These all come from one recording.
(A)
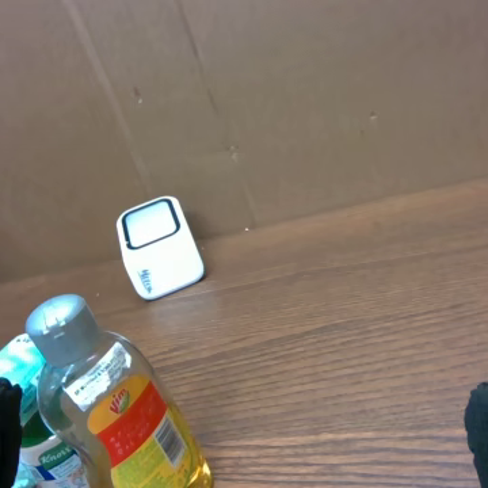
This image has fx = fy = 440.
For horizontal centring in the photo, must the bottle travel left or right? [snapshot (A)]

right

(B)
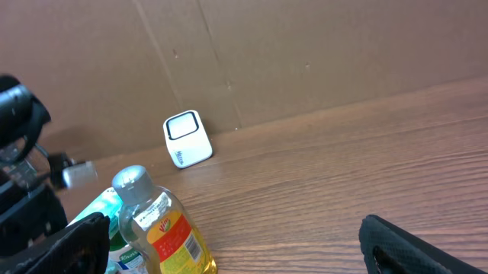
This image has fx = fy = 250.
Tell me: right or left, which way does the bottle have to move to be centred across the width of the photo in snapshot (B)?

right

